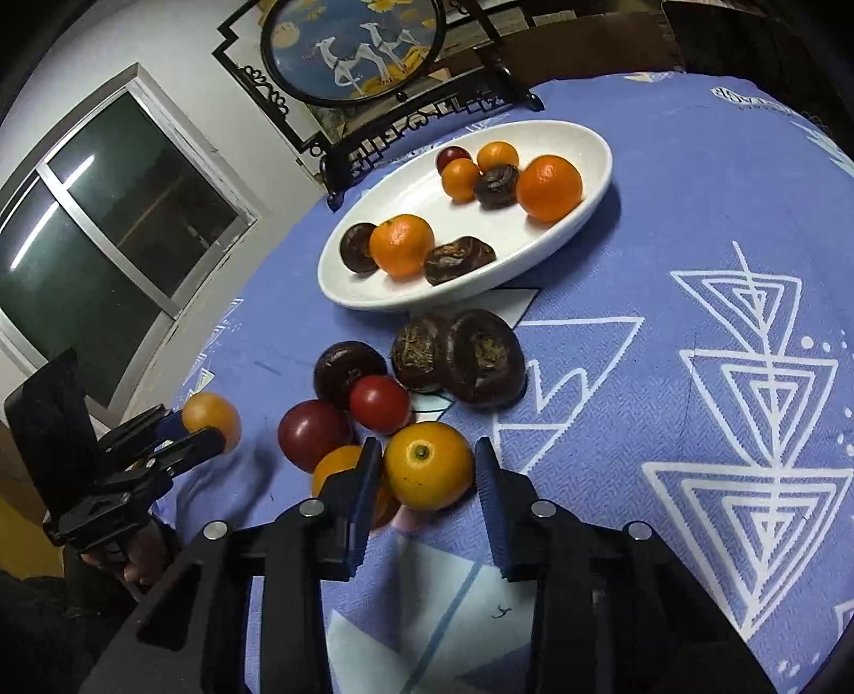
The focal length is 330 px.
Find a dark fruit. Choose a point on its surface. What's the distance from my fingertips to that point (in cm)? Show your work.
Where the fingertips would meet: pixel (432, 454), depth ~ 12.9 cm
Dark fruit: pixel (449, 261), depth ~ 17.8 cm
Ahead = object depth - fingertip depth = 17.8 - 12.9 = 4.9 cm
Right of the fingertips ~ 1.0 cm
Down from the fingertips ~ -9.4 cm
Distance = sqrt(ahead**2 + right**2 + down**2) = sqrt(4.9**2 + 1.0**2 + (-9.4)**2) = 10.6 cm
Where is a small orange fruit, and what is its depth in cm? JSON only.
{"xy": [550, 184], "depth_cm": 16.5}
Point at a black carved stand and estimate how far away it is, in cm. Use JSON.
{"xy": [487, 87], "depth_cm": 40.2}
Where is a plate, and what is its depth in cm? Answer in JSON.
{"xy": [574, 141], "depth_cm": 20.5}
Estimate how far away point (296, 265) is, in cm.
41.1
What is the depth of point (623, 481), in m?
0.10
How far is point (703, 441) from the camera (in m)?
0.09
